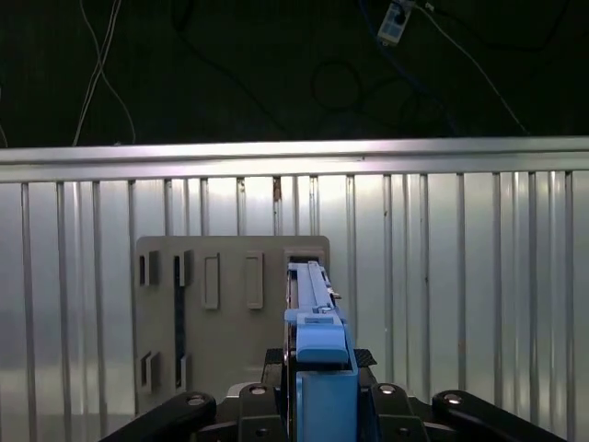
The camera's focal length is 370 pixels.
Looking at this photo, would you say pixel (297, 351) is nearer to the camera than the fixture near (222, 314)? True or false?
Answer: true
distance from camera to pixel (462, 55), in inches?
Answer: Its depth is about 47.7 in.
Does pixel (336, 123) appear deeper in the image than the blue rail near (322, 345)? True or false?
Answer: true
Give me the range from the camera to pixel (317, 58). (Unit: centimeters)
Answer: Estimated at 121.6 cm.
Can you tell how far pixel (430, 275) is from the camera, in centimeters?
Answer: Estimated at 39.7 cm.
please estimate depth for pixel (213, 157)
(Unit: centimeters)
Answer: 39.7 cm, roughly.
